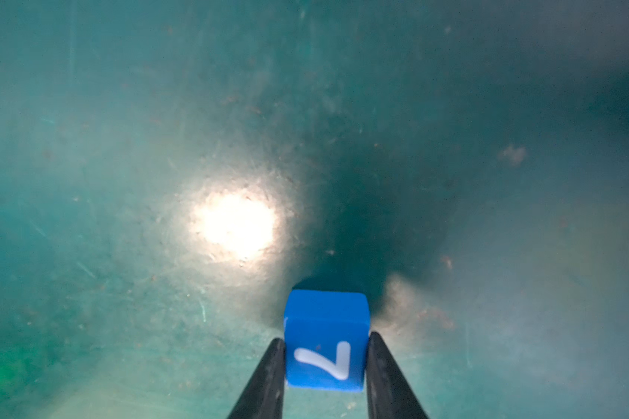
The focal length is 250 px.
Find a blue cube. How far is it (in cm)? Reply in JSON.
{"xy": [325, 317], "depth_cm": 8.6}
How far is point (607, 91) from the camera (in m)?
0.07
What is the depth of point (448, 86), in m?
0.08
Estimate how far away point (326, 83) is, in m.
0.08
